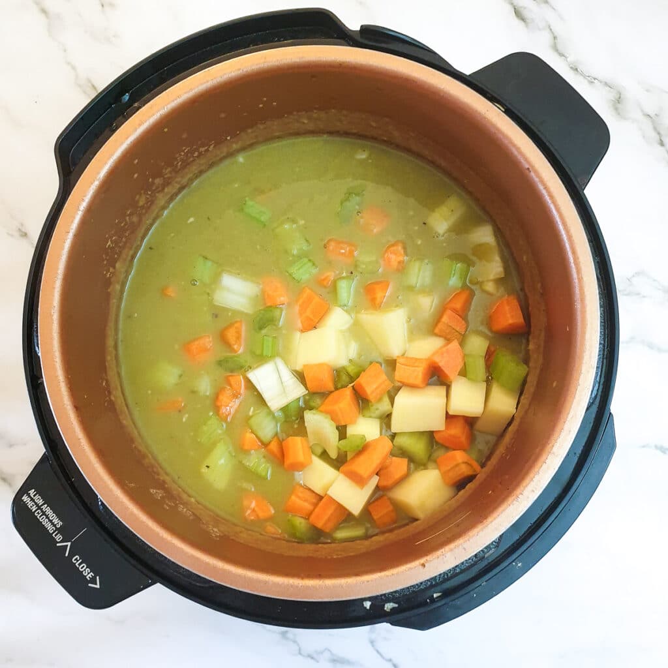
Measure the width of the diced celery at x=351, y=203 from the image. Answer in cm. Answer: 1.1
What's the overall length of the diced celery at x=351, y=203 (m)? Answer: 0.022
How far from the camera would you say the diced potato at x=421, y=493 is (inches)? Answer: 18.0
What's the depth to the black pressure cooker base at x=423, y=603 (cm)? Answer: 42.7
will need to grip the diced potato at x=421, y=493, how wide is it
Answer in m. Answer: 0.022
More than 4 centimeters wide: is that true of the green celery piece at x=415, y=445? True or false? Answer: false
